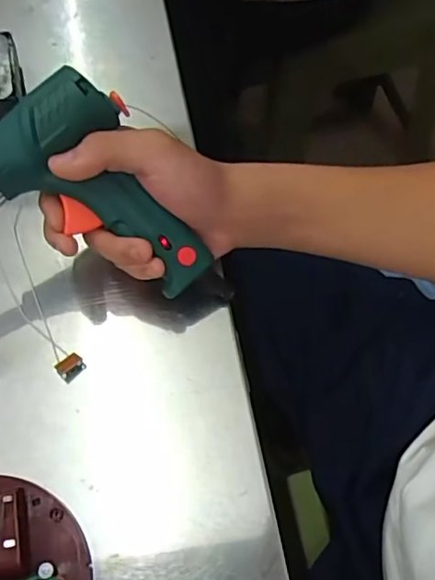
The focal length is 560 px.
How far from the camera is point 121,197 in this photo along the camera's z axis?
339 millimetres

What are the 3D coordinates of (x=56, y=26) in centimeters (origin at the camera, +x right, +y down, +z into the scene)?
(-14.5, -23.3, 52.3)

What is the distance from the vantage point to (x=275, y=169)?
374mm

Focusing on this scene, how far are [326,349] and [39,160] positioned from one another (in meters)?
0.312

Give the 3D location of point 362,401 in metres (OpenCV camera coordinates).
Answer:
(0.132, 0.103, 0.504)

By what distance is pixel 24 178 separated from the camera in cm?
33.0

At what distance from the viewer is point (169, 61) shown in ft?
1.639

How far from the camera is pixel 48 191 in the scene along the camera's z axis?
1.122 ft

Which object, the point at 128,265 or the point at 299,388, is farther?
the point at 299,388

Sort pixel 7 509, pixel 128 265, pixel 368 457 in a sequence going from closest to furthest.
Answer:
pixel 7 509 < pixel 128 265 < pixel 368 457

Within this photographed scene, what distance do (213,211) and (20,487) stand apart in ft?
0.667

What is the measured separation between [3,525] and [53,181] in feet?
0.642

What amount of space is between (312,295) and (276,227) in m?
0.155

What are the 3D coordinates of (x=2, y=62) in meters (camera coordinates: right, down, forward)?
(-0.180, -0.188, 0.483)

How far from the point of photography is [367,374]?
1.648 ft

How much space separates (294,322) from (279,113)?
1.051 m

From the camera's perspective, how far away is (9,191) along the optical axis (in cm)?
33.4

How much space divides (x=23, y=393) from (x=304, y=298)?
0.272 metres

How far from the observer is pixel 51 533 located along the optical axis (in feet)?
0.996

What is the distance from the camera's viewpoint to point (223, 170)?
0.357 metres

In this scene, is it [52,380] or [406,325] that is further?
[406,325]

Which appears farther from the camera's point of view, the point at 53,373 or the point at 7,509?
the point at 53,373

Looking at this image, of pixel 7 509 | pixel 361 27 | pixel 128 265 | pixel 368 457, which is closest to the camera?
pixel 7 509
